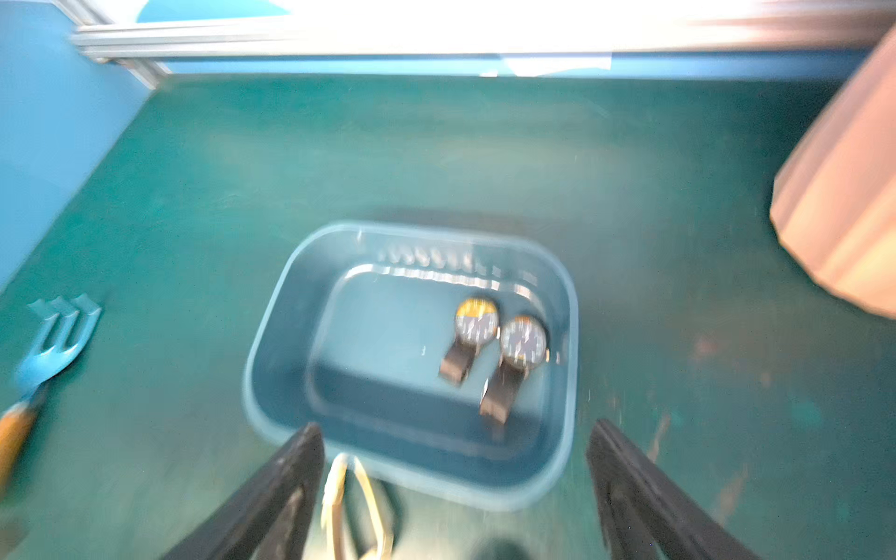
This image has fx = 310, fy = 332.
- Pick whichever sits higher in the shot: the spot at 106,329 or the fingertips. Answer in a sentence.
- The spot at 106,329 is higher in the shot.
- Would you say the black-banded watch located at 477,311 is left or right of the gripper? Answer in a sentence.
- The lateral correction needed for the black-banded watch located at 477,311 is to the right.
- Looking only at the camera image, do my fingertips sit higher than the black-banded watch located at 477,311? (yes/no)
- No.
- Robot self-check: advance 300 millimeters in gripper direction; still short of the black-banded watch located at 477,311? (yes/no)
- No.
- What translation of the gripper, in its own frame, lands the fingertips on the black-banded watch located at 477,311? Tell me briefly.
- You'd move 27 millimeters right, 72 millimeters down and 178 millimeters forward.
